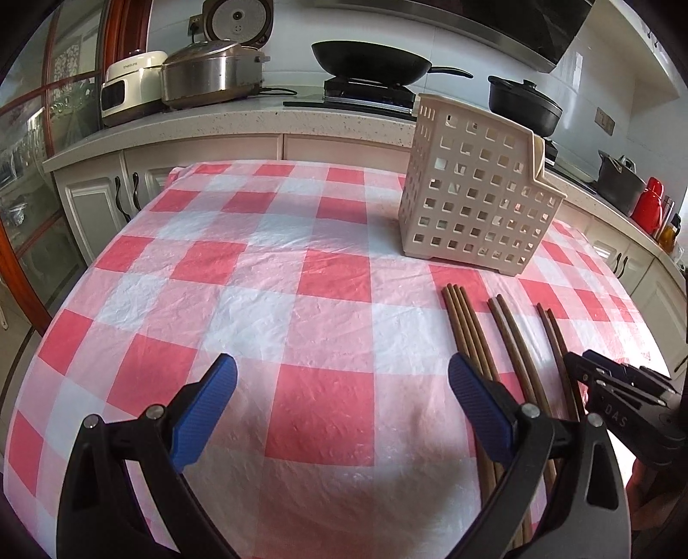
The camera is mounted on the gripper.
- closer one? the kitchen counter at (257, 120) / the black wok at (369, 59)
a: the black wok b: the kitchen counter
- b
- closer one? pixel (548, 247) / pixel (197, 310)
a: pixel (548, 247) b: pixel (197, 310)
- b
- closer one? the chopsticks at (473, 331) / pixel (282, 57)
a: pixel (282, 57) b: the chopsticks at (473, 331)
- b
- closer one? pixel (336, 508) / the basket at (477, 193)
a: the basket at (477, 193) b: pixel (336, 508)
- b
- closer one? pixel (514, 116) / pixel (299, 274)
a: pixel (514, 116) b: pixel (299, 274)
- b
- Could you estimate how far pixel (387, 162) is from the camera?
a: 271mm b: 179mm c: 411mm d: 118mm
- c
